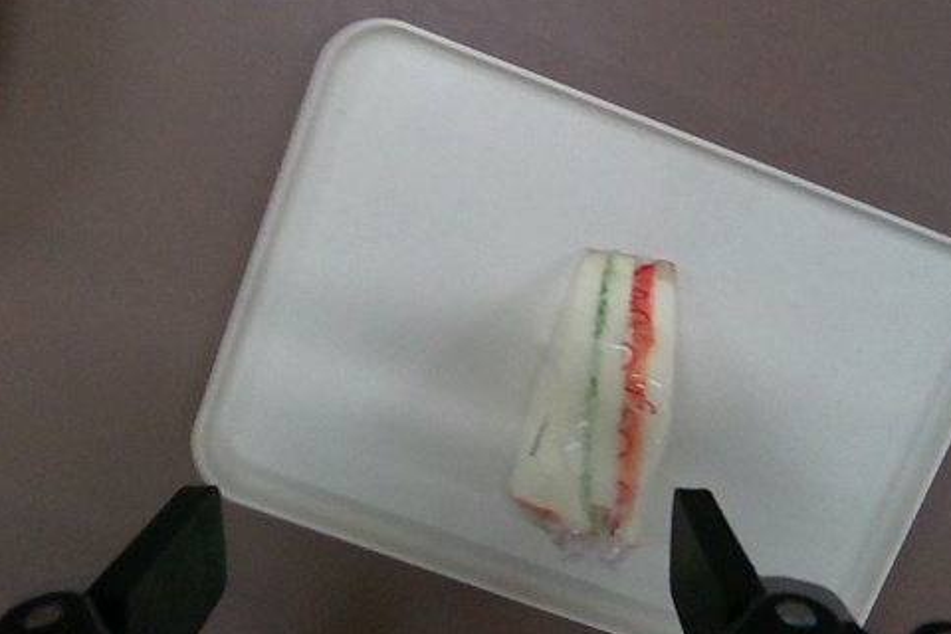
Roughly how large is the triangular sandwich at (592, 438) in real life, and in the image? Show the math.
True span ≈ 15.0 cm
Edges: (565, 545), (639, 259)
Span in the image = √((639 - 565)² + (545 - 259)²) = 295 px
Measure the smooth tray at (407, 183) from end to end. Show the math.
True span ≈ 37.9 cm
Edges: (257, 240), (925, 486)
Span in the image = √((925 - 257)² + (486 - 240)²) = 712 px
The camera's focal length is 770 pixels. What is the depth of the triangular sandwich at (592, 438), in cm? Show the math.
Distance = focal length × true span / span in the image = 770 × 15.0 / 295 = 39.2 cm
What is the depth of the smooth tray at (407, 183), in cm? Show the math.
Distance = focal length × true span / span in the image = 770 × 37.9 / 712 = 41.0 cm
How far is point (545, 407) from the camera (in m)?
0.390
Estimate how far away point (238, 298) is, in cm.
39.7
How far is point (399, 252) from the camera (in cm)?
39.5
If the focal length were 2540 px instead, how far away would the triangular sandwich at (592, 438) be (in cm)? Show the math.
Distance = focal length × true span / span in the image = 2540 × 15.0 / 295 = 129.2 cm
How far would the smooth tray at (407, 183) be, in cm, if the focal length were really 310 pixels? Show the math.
Distance = focal length × true span / span in the image = 310 × 37.9 / 712 = 16.5 cm
